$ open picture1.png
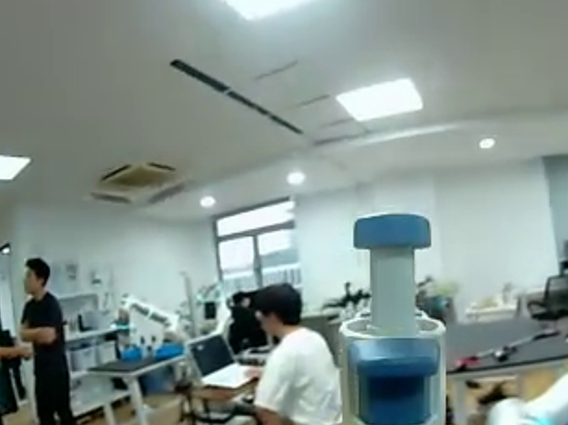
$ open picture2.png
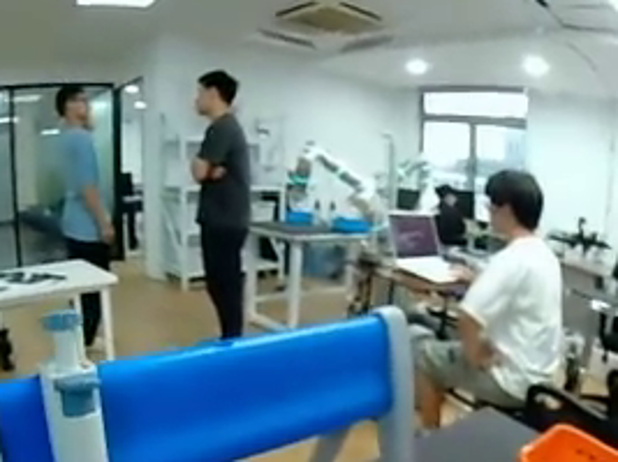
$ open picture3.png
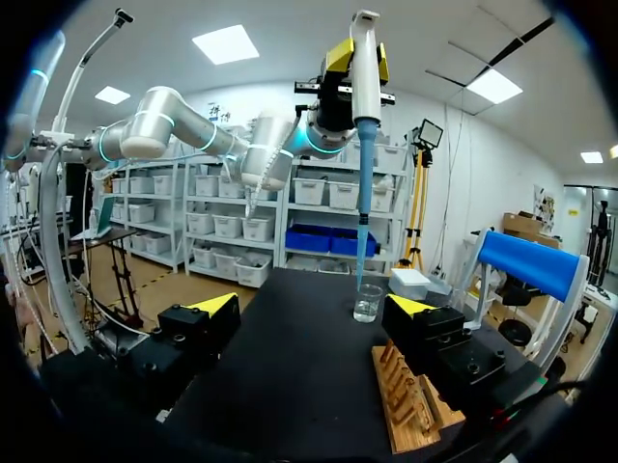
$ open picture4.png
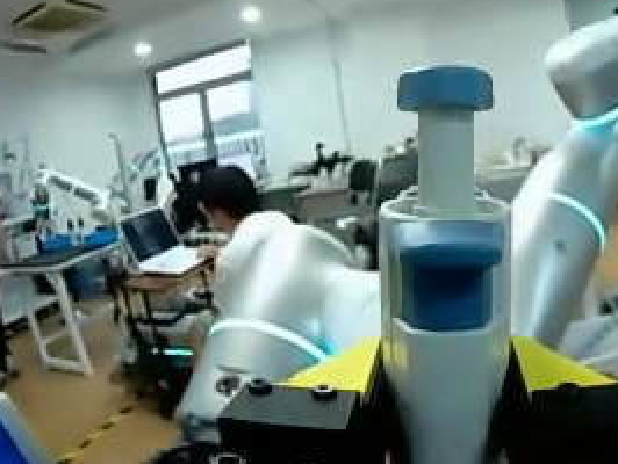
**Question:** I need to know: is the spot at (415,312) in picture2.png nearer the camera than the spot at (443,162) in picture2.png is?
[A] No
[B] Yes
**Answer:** [B] Yes

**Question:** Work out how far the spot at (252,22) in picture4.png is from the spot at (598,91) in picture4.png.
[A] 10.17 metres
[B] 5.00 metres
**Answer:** [B] 5.00 metres

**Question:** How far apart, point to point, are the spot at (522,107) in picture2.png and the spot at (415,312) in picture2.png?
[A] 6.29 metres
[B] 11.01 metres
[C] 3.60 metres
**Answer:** [C] 3.60 metres

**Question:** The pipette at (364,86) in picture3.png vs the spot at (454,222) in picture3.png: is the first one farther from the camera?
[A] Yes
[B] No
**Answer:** [B] No

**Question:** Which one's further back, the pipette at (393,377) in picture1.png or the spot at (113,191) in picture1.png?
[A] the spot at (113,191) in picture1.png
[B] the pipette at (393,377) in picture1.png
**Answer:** [A] the spot at (113,191) in picture1.png

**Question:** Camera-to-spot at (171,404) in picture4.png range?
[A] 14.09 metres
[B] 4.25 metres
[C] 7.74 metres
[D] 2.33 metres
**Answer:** [D] 2.33 metres

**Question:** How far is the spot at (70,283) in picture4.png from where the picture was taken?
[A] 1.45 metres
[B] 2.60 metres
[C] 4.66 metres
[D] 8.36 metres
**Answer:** [C] 4.66 metres

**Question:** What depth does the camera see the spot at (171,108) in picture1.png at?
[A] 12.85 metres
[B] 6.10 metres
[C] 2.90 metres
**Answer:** [C] 2.90 metres

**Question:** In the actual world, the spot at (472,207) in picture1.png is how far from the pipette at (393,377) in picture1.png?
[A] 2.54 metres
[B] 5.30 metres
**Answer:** [B] 5.30 metres

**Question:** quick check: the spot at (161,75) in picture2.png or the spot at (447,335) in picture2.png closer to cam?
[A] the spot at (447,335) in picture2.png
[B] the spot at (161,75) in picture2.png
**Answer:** [A] the spot at (447,335) in picture2.png

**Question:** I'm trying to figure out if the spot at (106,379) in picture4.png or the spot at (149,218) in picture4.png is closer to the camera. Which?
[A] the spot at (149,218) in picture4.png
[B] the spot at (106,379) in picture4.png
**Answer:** [A] the spot at (149,218) in picture4.png

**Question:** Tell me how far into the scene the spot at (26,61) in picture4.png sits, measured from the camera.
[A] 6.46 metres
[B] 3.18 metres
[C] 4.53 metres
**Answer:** [C] 4.53 metres

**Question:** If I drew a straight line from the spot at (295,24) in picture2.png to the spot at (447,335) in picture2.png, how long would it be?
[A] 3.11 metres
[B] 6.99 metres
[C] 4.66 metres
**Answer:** [A] 3.11 metres

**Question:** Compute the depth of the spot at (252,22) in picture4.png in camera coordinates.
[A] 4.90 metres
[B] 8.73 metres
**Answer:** [A] 4.90 metres

